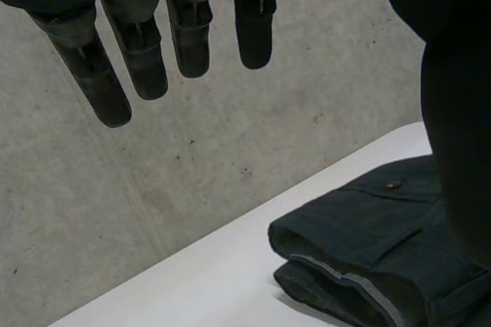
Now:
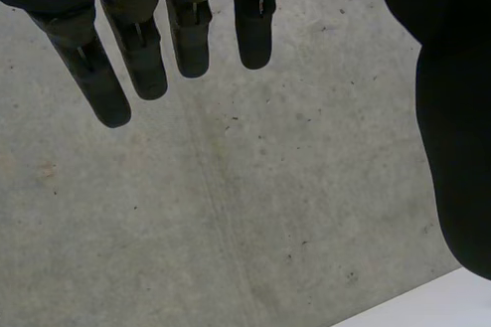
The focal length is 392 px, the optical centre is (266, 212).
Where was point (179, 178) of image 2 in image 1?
[35, 80]
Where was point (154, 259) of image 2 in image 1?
[23, 175]
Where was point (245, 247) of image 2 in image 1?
[128, 153]
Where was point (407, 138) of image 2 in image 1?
[290, 24]
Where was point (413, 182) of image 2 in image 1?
[300, 71]
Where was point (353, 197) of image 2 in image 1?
[239, 90]
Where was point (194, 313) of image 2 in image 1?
[81, 227]
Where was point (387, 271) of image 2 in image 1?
[280, 164]
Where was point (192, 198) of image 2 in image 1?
[55, 102]
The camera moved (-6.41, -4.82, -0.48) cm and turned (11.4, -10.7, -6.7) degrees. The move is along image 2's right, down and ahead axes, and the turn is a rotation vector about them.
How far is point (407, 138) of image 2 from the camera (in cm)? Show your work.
Match in image 1: (290, 24)
Lens distortion: small
Without the rotation = (290, 24) rotated by (-11.4, 10.7, 6.7) degrees = (378, 116)
Shift in x = 378 − 407 = -29 px
Pixels from centre = 378 − 266 = 112 px
Depth = (focal length × move right − pixels from centre × move ahead) ÷ shift = (392 × (-6.41) − 112 × (-0.48)) ÷ (-29) = (-2512.72 − (-53.76)) ÷ (-29) = -2458.96 ÷ (-29) = 84.8 cm
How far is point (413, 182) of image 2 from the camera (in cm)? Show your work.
Match in image 1: (300, 71)
Lens distortion: small
Without the rotation = (300, 71) rotated by (-11.4, 10.7, 6.7) degrees = (384, 160)
Shift in x = 384 − 413 = -29 px
Pixels from centre = 384 − 266 = 118 px
Depth = (focal length × move right − pixels from centre × move ahead) ÷ shift = (392 × (-6.41) − 118 × (-0.48)) ÷ (-29) = (-2512.72 − (-56.64)) ÷ (-29) = -2456.08 ÷ (-29) = 84.7 cm
